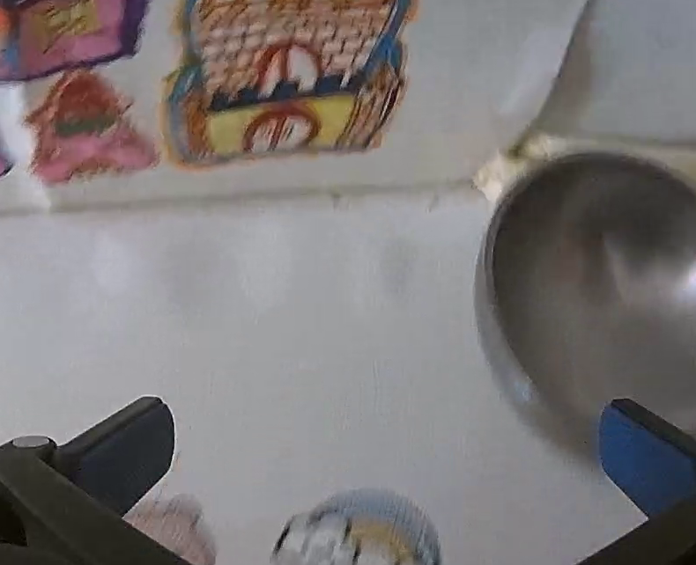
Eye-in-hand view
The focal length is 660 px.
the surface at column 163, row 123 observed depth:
0.228 m
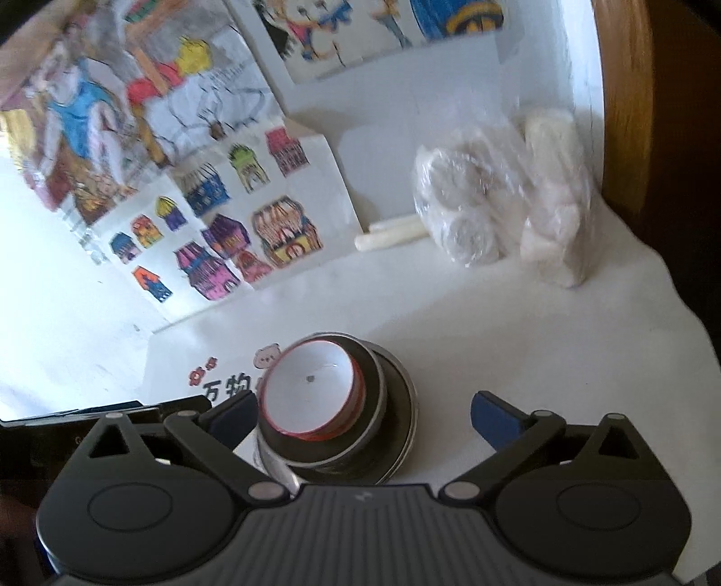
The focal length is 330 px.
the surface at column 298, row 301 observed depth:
0.451 m
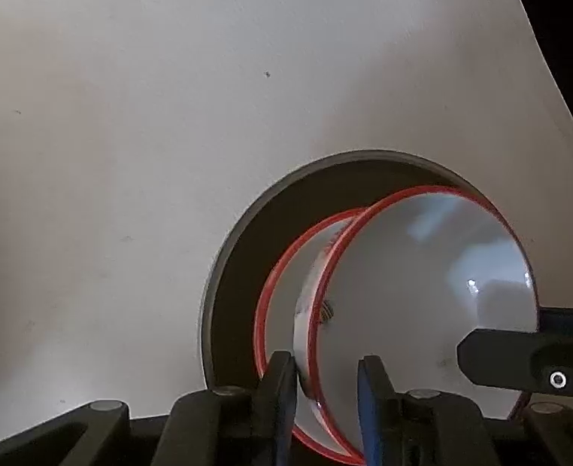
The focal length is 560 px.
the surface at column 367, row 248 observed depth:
0.164 m
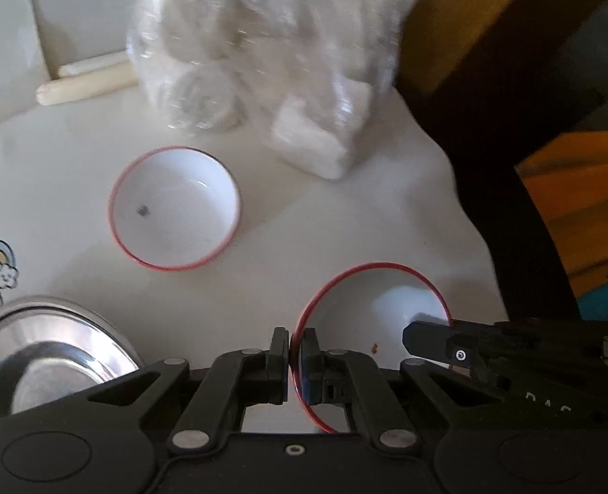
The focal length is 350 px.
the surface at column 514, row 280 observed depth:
0.485 m
